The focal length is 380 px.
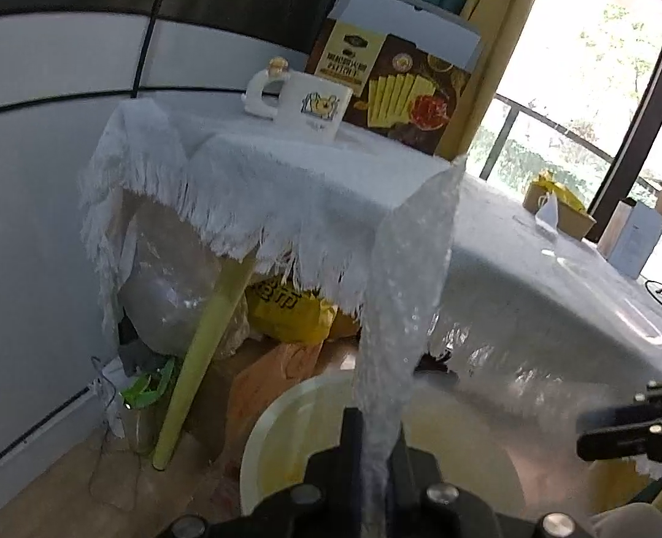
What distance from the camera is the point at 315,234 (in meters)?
0.354

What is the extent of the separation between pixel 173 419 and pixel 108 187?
1.444 feet

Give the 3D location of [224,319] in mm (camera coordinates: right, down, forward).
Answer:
(-162, 74, 558)

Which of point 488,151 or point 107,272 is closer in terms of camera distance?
point 107,272

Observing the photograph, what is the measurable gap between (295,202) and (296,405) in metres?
0.183

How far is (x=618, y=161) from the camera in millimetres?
802

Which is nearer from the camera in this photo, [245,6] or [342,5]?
[245,6]

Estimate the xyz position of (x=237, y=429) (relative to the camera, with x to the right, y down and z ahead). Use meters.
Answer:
(-0.208, 0.338, 0.747)

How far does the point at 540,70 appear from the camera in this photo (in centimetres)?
199.7

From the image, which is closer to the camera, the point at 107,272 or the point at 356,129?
the point at 107,272

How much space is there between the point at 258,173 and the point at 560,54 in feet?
8.453

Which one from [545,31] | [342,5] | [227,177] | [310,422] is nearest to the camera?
[310,422]

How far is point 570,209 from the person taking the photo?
652 millimetres

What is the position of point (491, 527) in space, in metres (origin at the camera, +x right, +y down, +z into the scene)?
(0.030, 0.049, 0.056)

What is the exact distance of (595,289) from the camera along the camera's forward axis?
1.218 ft

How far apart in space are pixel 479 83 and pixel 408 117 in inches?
8.55

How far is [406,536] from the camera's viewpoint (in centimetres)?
6.0

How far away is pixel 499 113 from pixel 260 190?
237.9 cm

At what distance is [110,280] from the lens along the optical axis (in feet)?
1.750

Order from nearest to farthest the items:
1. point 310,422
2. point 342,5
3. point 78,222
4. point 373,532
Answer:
point 373,532, point 310,422, point 78,222, point 342,5

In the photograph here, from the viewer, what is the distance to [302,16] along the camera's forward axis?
778 mm

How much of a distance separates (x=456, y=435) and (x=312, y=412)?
0.137 meters

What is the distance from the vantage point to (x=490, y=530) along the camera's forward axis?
55 mm
